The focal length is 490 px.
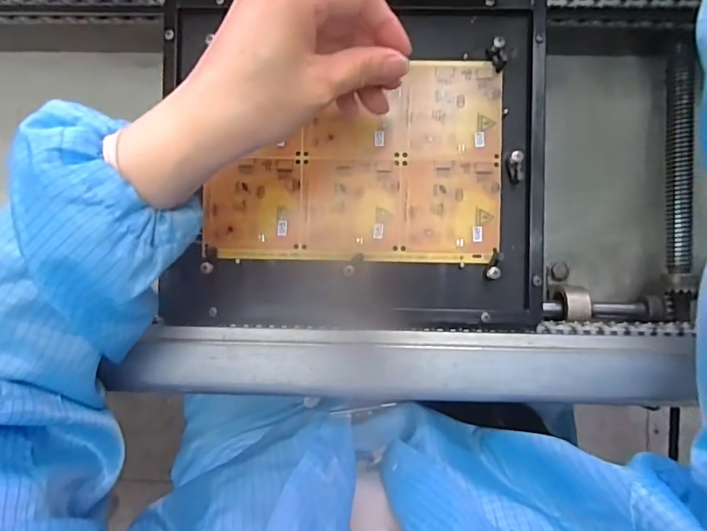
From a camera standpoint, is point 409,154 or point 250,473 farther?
point 409,154

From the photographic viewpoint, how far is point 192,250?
0.35m

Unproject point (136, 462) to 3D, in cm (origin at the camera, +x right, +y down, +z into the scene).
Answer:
(-47.5, 43.0, 107.7)

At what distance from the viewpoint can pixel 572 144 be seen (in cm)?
45.9

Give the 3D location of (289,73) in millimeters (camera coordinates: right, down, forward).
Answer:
(-30, -91, 234)

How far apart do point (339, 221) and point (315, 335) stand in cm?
8.3

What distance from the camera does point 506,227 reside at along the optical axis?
35.3cm

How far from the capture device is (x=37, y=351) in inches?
9.68

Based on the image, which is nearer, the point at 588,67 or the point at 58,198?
the point at 58,198

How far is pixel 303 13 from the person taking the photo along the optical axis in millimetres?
231

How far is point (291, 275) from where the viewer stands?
357 mm

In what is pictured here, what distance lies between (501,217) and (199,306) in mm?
228

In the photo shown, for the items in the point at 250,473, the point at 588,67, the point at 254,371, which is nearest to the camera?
the point at 250,473

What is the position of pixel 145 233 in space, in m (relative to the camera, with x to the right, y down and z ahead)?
(-0.101, -0.015, 0.238)

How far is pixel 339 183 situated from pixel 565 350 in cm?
19.7

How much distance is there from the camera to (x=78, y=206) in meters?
0.22

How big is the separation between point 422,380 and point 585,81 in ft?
1.03

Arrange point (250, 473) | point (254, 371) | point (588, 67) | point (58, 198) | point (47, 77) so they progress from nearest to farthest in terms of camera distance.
point (58, 198) < point (250, 473) < point (254, 371) < point (588, 67) < point (47, 77)

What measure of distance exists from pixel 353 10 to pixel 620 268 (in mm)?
348

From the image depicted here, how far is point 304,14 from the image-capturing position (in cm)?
23.1

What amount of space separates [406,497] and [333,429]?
7.7cm

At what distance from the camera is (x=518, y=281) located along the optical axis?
0.35 m

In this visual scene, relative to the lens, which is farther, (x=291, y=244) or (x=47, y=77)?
(x=47, y=77)
